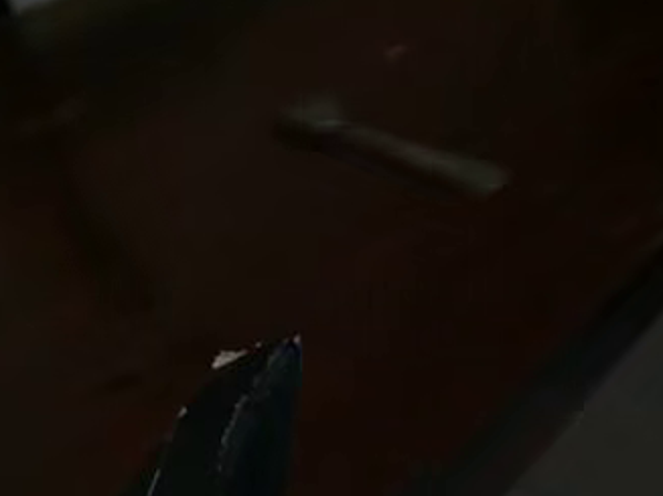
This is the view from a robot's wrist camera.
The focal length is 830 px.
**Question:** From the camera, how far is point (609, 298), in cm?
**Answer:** Approximately 29.4 centimetres.

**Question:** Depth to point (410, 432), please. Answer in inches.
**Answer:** Approximately 10.5 inches.

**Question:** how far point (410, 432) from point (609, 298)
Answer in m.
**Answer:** Approximately 0.090 metres.

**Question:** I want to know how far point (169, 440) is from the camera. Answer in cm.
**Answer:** Approximately 8.6 centimetres.

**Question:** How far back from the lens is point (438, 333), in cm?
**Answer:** Approximately 29.9 centimetres.

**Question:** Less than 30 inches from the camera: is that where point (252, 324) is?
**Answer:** Yes.

